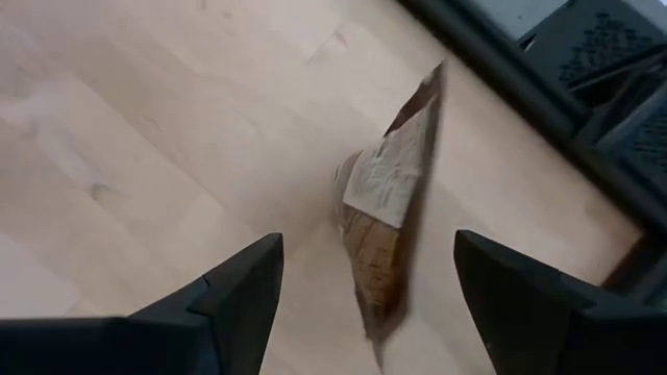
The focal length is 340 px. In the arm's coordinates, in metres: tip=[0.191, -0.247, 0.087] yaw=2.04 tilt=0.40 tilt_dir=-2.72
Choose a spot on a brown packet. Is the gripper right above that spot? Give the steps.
Brown packet: at (383, 175)
Going straight down, the gripper lands at: (367, 246)
Offset right in the picture ≈ 0.006 m
Offset up in the picture ≈ 0.024 m
Picture right, in the arm's axes = (cos(yaw), sin(yaw)) = (cos(2.04), sin(2.04)) = (-0.452, 0.892)
Picture up, in the arm's axes = (-sin(yaw), cos(yaw)) = (-0.892, -0.452)
Move = offset right × picture right + offset up × picture up = 0.006 × (-0.452, 0.892) + 0.024 × (-0.892, -0.452) = (-0.024, -0.005) m
Target = tip + move = (0.191, -0.247) + (-0.024, -0.005) = (0.167, -0.252) m
Length of the move = √((-0.024)² + (-0.005)²) = 0.025 m
Lined up (within 0.02 m)? 0.025 ≥ 0.02, so no
